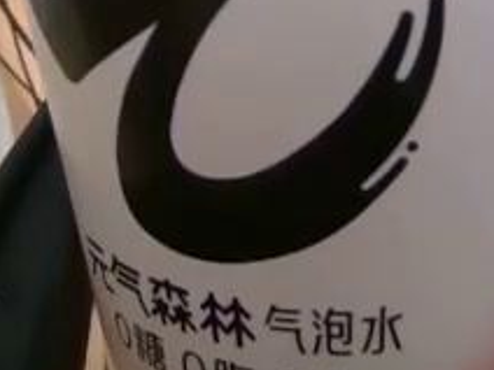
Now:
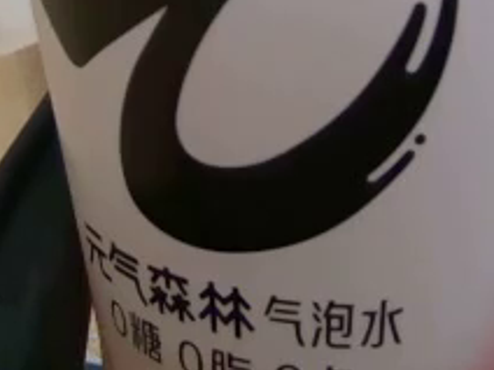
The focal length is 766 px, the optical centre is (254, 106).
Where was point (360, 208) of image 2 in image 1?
moved
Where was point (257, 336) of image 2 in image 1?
moved
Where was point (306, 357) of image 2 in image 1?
moved
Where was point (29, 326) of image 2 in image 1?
on the gripper
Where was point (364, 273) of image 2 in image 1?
moved
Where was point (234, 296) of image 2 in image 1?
moved
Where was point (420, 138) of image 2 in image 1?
moved
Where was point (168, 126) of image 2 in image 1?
on the gripper
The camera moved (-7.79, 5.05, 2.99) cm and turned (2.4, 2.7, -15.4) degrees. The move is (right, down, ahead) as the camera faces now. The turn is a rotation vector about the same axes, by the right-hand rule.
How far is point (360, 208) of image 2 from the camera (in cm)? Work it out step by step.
In image 1: it moved, so can't triangulate
Depth by eye ≈ 6.9 cm
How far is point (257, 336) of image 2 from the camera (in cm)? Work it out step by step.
In image 1: it moved, so can't triangulate
Depth by eye ≈ 7.6 cm
